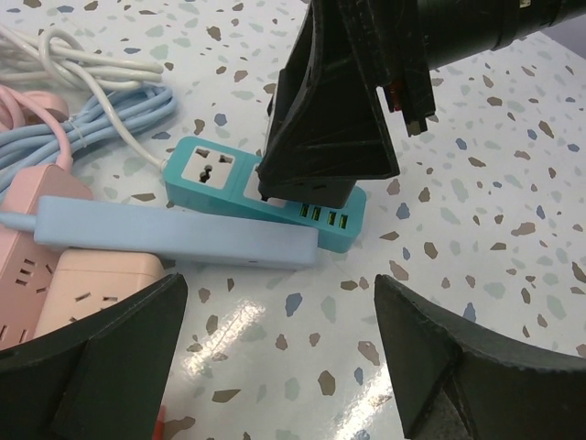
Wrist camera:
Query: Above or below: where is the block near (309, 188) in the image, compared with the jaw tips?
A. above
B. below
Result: A
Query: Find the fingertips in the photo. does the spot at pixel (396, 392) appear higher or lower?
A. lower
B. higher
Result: A
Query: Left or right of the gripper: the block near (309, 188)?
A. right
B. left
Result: A
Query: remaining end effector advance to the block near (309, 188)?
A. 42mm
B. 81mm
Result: B
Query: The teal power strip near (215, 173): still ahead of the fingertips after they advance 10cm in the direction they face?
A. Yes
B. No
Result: A
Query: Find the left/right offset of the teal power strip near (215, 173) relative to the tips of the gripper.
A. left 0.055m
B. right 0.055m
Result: A
